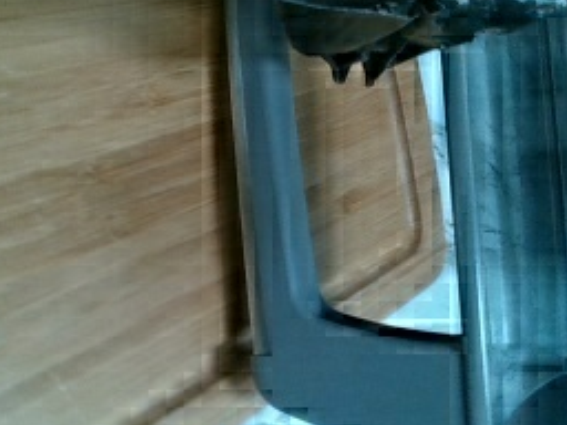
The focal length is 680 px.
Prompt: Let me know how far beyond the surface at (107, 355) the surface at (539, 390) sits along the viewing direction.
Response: approx. 146 mm

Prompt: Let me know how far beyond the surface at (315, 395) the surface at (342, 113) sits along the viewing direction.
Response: approx. 55 mm

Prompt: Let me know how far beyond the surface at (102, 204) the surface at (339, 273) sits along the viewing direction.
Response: approx. 60 mm

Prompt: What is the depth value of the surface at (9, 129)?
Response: approx. 151 mm

